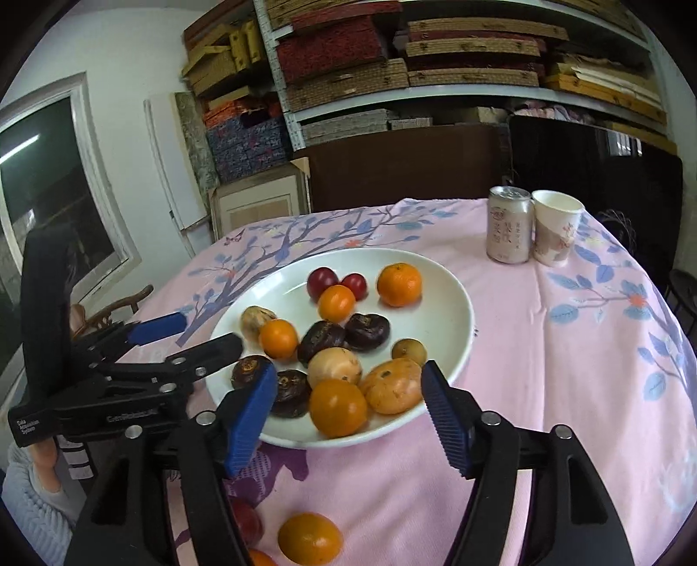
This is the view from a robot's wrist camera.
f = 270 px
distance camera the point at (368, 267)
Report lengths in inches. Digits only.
13.0

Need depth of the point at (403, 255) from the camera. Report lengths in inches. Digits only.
12.3

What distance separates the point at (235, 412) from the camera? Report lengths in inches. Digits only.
3.1

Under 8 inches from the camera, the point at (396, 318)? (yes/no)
No

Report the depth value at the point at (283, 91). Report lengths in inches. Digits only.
36.5

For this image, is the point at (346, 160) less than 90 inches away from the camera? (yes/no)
Yes

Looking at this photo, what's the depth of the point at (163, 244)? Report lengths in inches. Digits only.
45.3

